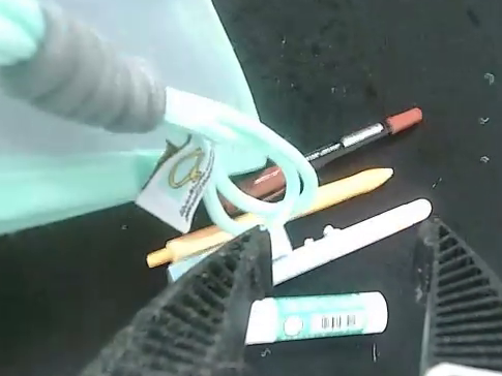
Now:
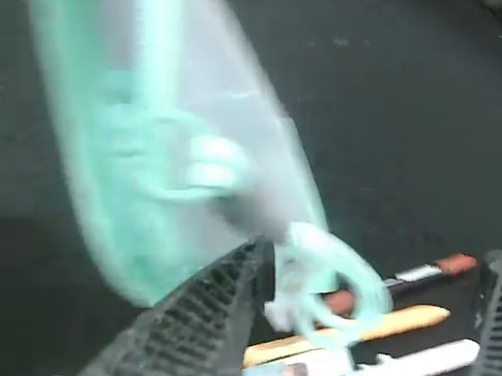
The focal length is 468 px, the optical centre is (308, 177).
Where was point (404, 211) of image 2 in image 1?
[343, 65]
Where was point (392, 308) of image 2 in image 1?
[335, 176]
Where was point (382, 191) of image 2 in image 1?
[316, 44]
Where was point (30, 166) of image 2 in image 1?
out of view
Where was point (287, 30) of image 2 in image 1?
out of view
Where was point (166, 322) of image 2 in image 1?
on the gripper
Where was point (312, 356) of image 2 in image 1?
hidden
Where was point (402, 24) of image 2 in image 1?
out of view
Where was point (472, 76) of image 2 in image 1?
out of view
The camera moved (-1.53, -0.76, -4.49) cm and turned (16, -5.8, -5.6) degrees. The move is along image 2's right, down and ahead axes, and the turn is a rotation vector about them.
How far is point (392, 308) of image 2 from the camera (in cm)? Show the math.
In image 1: (335, 176)
Lens distortion: small
Corrected for the turn = (335, 176) rotated by (-16, 5.8, 5.6) degrees = (379, 316)
Parallax in x = 379 - 392 = -13 px
Pixels from centre = 379 - 308 = 71 px
Depth = (focal length * move right - pixels from centre * move ahead) / parallax = (468 * (-1.53) - 71 * (-4.49)) / (-13) = (-716.04 - (-318.79)) / (-13) = -397.25 / (-13) = 30.6 cm
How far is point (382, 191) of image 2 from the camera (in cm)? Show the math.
In image 1: (316, 44)
Lens distortion: small
Corrected for the turn = (316, 44) rotated by (-16, 5.8, 5.6) degrees = (369, 181)
Parallax in x = 369 - 382 = -13 px
Pixels from centre = 369 - 308 = 61 px
Depth = (focal length * move right - pixels from centre * move ahead) / parallax = (468 * (-1.53) - 61 * (-4.49)) / (-13) = (-716.04 - (-273.89)) / (-13) = -442.15 / (-13) = 34.0 cm
